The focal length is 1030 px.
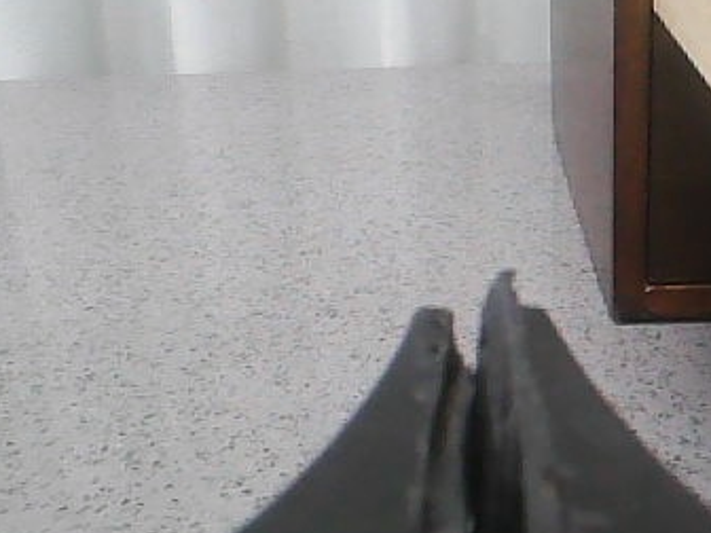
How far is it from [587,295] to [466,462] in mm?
307

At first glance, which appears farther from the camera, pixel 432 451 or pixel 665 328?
pixel 665 328

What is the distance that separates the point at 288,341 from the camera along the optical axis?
387 millimetres

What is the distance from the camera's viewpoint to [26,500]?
1.029ft

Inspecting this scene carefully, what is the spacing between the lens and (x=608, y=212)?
14.45 inches

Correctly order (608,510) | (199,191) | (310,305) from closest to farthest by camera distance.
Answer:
(608,510)
(310,305)
(199,191)

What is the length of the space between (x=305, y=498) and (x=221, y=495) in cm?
23.4

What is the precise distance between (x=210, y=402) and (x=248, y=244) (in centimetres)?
13.5

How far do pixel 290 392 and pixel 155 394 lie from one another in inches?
1.76

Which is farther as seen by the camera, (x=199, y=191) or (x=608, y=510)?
(x=199, y=191)

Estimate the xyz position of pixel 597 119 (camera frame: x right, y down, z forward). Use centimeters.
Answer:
(9.1, -5.5, 38.2)

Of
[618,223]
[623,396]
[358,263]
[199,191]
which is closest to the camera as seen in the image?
[623,396]

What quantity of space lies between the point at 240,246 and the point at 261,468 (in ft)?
0.577

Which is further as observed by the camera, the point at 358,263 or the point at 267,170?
the point at 267,170

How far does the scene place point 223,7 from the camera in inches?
31.28

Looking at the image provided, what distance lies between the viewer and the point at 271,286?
43.3 centimetres

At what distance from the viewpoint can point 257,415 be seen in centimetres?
34.2

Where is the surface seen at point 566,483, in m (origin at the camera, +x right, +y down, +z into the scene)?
(0.015, 0.016, 0.076)

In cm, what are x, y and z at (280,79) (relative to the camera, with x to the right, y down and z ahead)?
(-5.7, -14.2, 78.9)

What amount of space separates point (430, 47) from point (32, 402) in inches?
20.12

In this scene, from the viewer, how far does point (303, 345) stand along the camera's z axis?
0.382 metres

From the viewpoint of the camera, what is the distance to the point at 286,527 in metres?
0.073

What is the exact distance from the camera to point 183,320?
412mm
